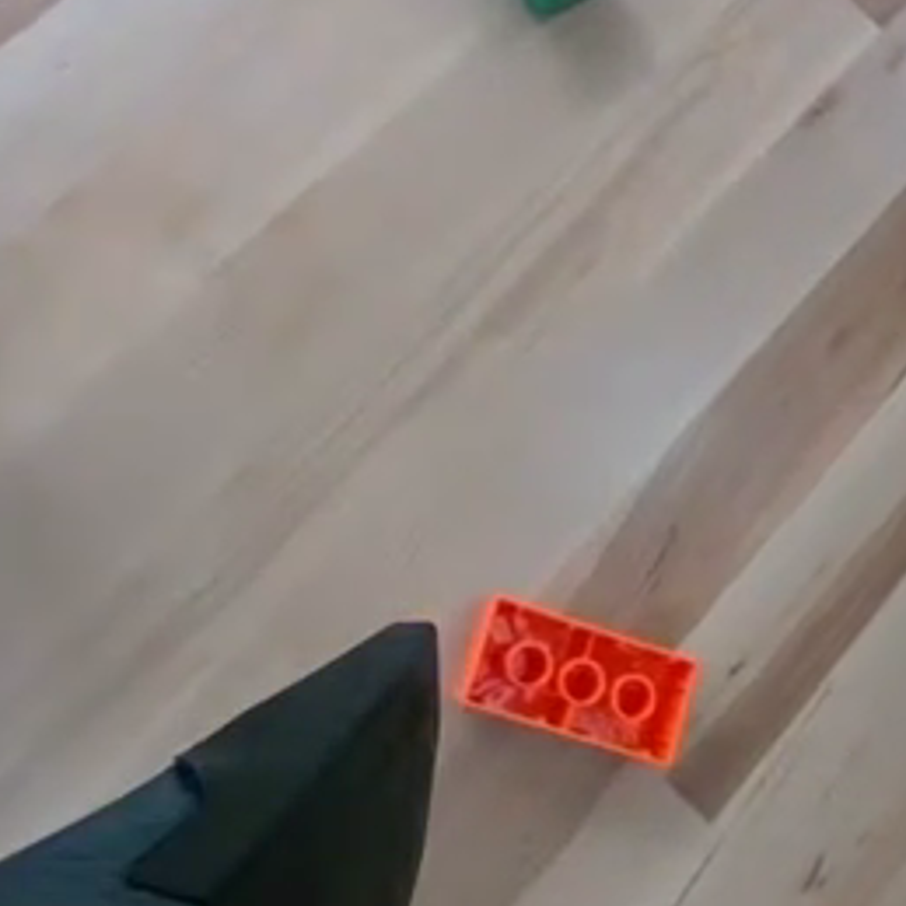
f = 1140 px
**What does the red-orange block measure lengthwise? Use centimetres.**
The length of the red-orange block is about 6.6 cm.

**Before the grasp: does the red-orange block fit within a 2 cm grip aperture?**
No.

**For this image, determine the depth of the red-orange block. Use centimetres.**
From the lens, the red-orange block is about 32.3 cm away.

